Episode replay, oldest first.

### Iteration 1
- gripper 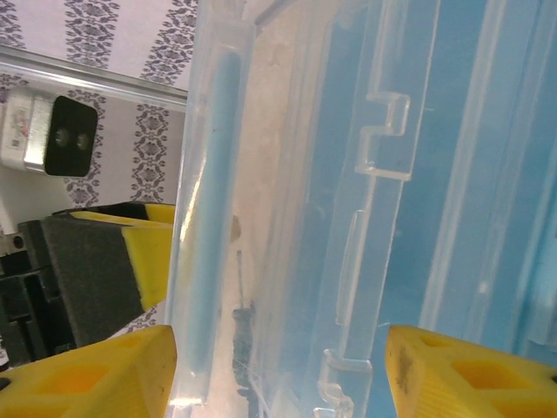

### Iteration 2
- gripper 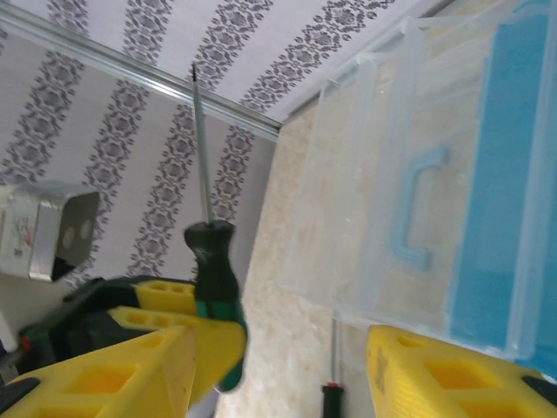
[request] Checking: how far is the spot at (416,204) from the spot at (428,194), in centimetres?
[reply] Approximately 1.7 centimetres.
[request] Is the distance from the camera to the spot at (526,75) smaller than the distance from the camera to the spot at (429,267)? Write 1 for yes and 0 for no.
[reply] 1
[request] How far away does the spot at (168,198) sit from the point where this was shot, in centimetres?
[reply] Approximately 77.4 centimetres.
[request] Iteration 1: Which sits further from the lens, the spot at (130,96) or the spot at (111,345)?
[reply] The spot at (130,96).
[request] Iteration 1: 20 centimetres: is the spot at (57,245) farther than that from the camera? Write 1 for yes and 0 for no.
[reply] 0
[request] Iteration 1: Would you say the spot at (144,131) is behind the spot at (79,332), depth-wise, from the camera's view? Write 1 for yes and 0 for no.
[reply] 1
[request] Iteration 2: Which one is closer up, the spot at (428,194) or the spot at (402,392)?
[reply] The spot at (402,392).
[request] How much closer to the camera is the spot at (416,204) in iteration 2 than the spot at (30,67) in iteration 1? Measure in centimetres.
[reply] 26.6 centimetres.
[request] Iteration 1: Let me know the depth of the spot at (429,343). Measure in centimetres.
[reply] Approximately 8.0 centimetres.
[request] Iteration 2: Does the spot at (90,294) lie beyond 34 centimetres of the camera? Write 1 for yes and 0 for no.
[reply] 0
